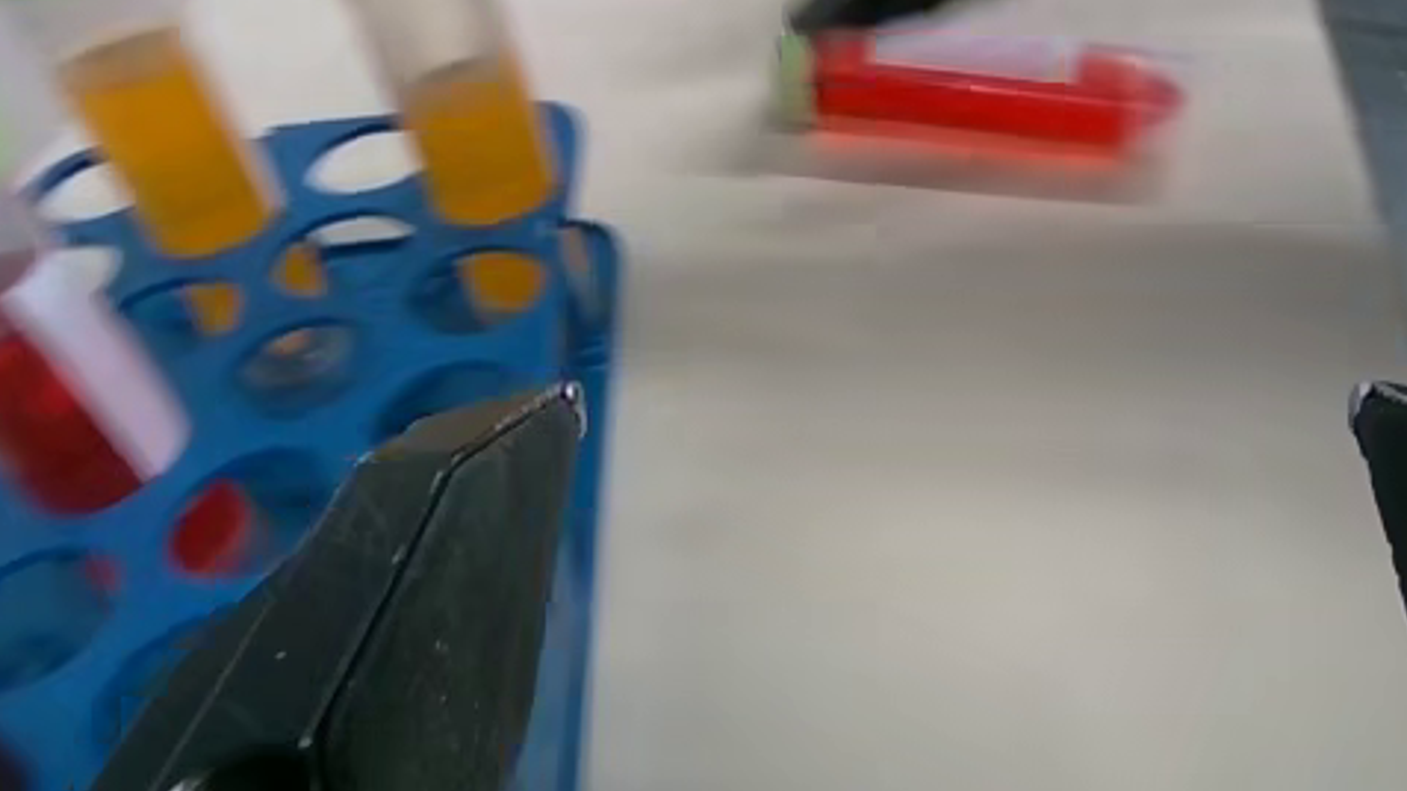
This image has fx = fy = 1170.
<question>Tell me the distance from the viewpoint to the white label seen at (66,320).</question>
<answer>~183 millimeters</answer>
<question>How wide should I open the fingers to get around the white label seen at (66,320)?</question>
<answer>~14 millimeters</answer>
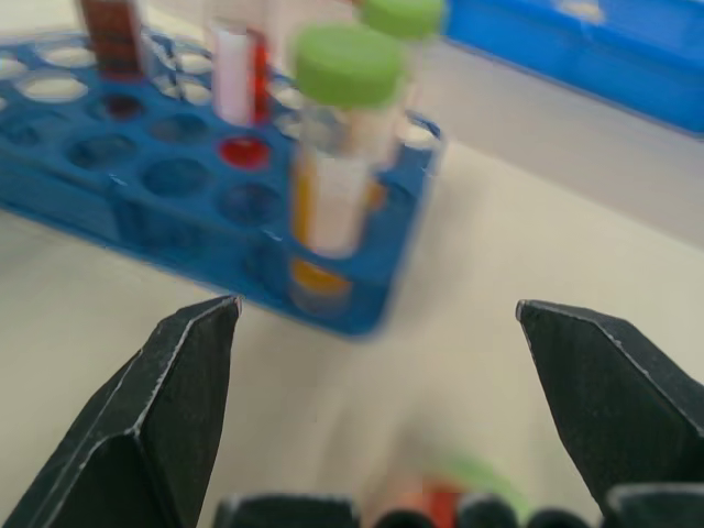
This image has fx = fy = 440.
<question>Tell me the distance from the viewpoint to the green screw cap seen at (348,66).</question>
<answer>~122 millimeters</answer>
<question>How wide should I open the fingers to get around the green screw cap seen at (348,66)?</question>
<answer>~32 millimeters</answer>
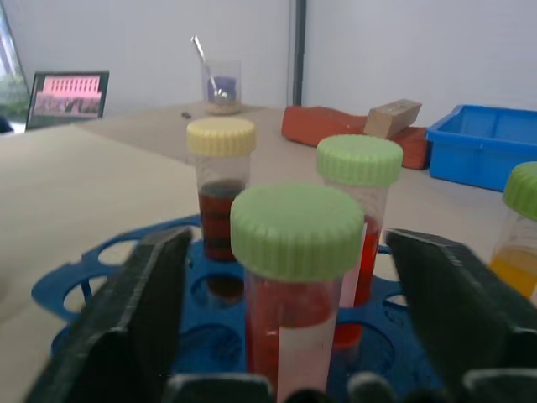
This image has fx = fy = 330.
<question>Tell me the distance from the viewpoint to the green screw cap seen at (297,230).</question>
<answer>~78 millimeters</answer>
